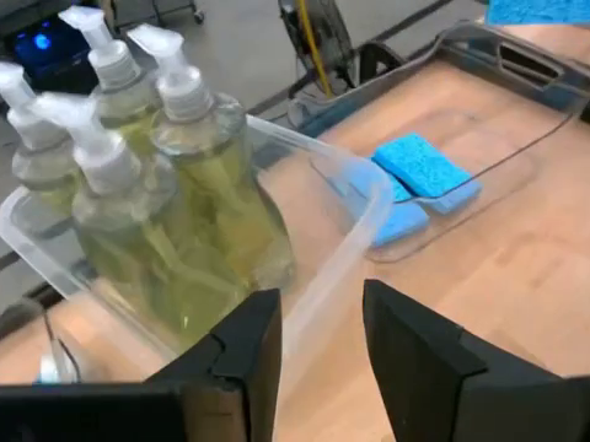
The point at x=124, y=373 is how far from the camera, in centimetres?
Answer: 35.7
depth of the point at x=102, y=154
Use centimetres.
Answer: 19.1
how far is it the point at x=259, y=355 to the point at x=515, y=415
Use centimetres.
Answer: 4.0
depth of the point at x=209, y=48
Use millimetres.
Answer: 2458
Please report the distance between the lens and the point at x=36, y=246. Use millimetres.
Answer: 266
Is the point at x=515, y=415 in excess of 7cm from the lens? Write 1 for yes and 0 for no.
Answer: 0
